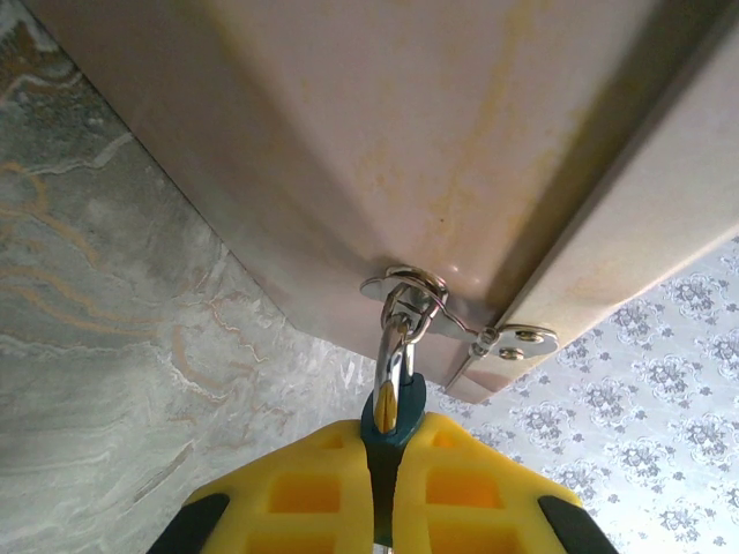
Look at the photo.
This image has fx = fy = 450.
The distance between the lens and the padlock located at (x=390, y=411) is 0.082 metres.
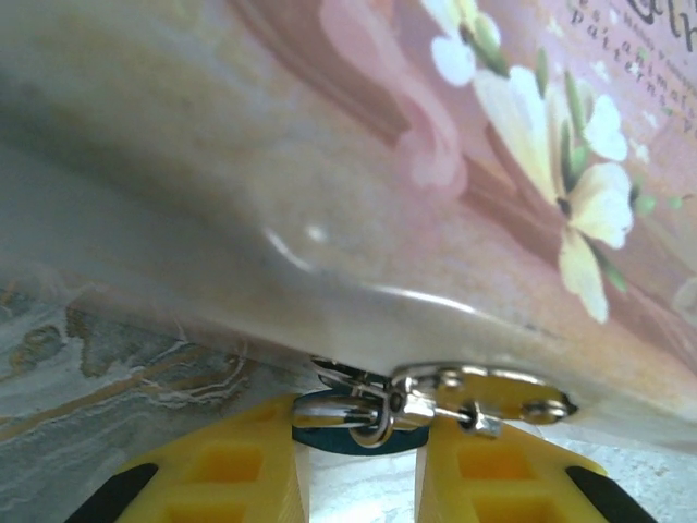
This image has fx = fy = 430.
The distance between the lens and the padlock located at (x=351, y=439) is 0.081 metres.
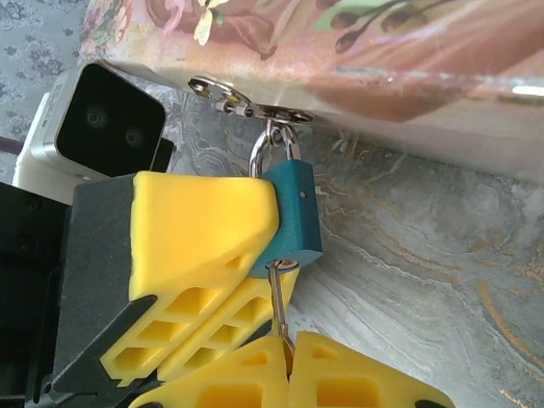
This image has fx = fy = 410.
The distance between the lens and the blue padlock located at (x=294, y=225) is 0.099 metres.
